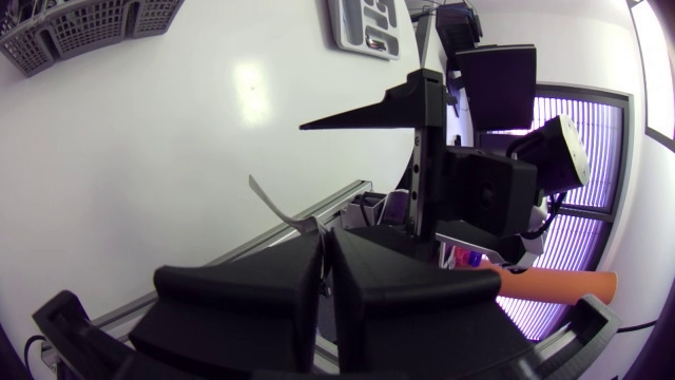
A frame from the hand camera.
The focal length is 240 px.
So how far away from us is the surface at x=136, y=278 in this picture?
21 cm
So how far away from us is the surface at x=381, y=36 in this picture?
57 cm
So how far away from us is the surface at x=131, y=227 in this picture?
21 cm
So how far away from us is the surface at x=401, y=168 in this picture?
72 cm
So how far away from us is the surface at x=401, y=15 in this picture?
71 cm
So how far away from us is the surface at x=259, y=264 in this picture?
6 cm
